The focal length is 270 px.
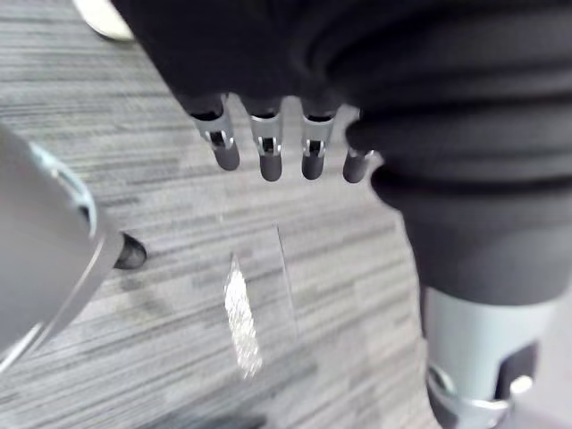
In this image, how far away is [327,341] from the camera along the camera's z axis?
29.91 inches

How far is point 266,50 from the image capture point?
0.227ft

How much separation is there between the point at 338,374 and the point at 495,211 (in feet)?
2.809

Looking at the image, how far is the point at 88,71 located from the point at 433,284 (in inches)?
26.30

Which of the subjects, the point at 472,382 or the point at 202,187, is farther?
the point at 202,187

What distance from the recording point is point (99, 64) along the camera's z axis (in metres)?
0.509

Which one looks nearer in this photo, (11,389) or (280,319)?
(11,389)

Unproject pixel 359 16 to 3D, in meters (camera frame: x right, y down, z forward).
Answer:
(0.012, -0.038, 0.051)

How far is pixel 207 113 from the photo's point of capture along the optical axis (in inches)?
4.67

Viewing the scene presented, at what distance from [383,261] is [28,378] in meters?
0.869

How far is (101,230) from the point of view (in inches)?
6.89

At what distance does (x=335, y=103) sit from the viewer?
110mm

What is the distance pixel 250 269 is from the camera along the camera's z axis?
650 millimetres

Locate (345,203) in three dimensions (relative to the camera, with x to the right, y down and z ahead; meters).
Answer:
(0.154, -0.053, 0.802)

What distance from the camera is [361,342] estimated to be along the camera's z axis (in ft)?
2.708

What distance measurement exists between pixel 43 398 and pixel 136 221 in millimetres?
336

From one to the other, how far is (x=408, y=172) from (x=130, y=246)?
0.496 metres

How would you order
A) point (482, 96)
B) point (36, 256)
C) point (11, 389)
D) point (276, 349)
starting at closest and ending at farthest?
1. point (482, 96)
2. point (36, 256)
3. point (11, 389)
4. point (276, 349)

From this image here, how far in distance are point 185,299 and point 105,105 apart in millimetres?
411

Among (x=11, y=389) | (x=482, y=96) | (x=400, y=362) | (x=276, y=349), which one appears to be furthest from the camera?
(x=400, y=362)

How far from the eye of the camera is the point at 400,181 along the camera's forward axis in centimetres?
6.4

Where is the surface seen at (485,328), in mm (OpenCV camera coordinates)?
(44, 25, 62)
